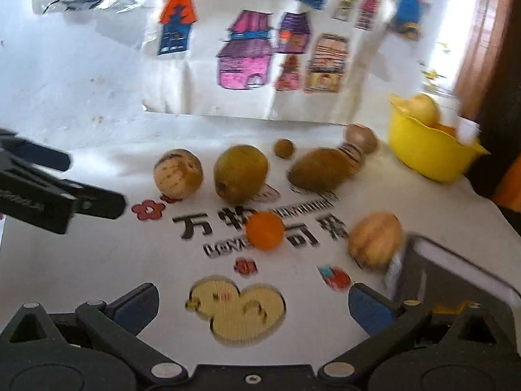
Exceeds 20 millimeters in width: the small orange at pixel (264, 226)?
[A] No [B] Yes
B
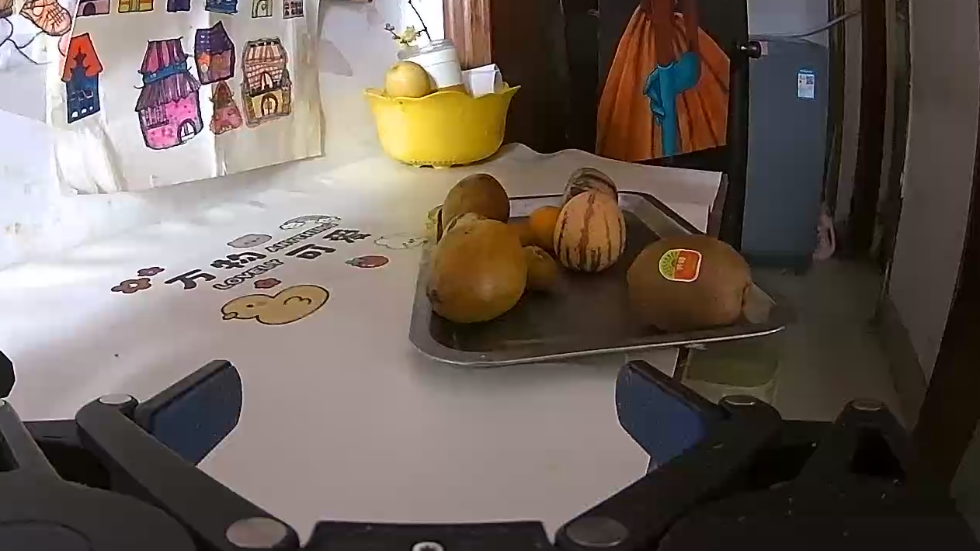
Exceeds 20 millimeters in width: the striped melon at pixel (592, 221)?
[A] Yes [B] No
A
